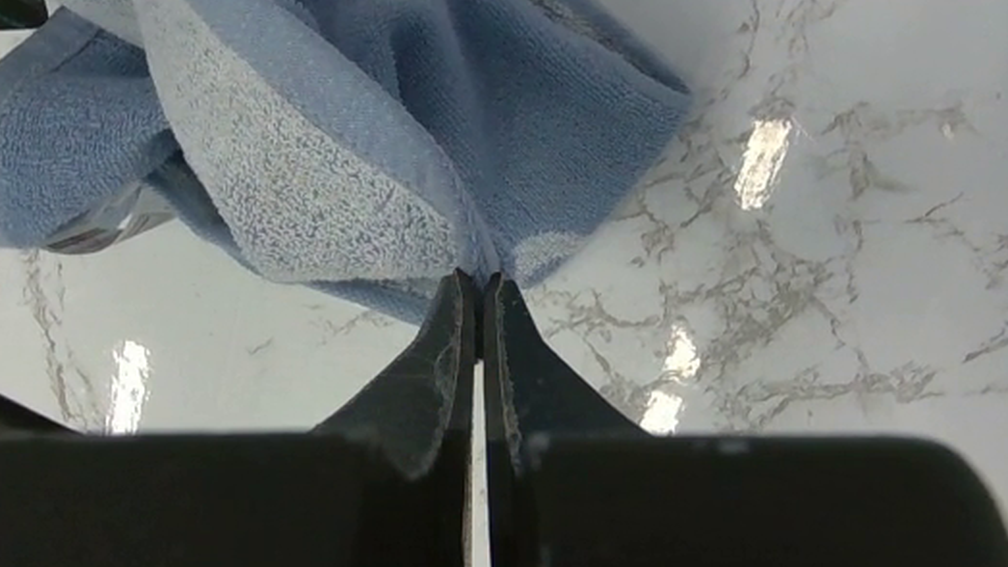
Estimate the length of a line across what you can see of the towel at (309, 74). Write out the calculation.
Physical span ≈ 19.3 cm
Endpoints: (43, 26), (667, 139)
Span in pixels = √((667 - 43)² + (139 - 26)²) = 634 px
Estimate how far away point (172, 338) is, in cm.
30.9
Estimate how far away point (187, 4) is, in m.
0.176
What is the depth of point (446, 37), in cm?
22.2
